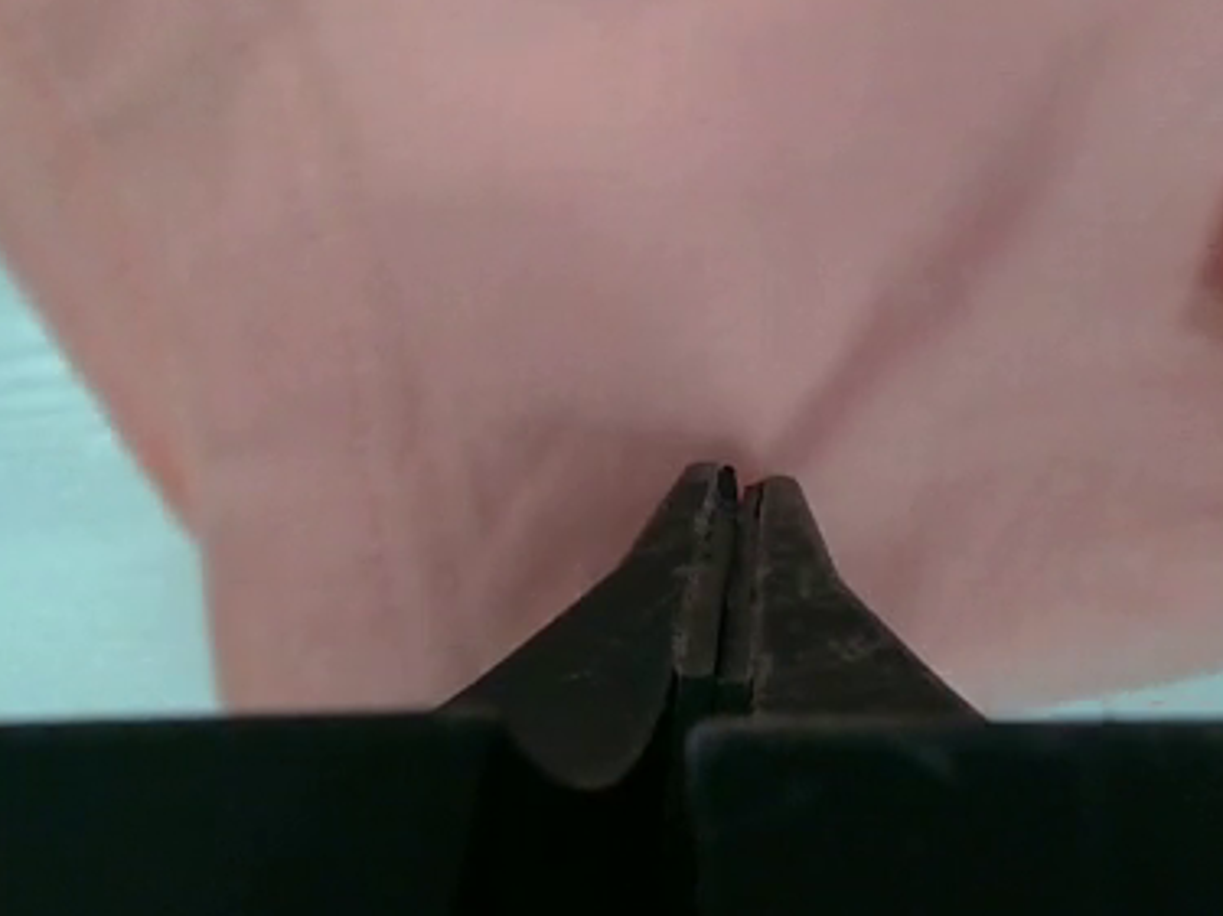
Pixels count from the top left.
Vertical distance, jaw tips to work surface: 21 millimetres.
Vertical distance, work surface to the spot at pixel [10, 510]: 0 millimetres.
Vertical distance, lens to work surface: 151 millimetres.
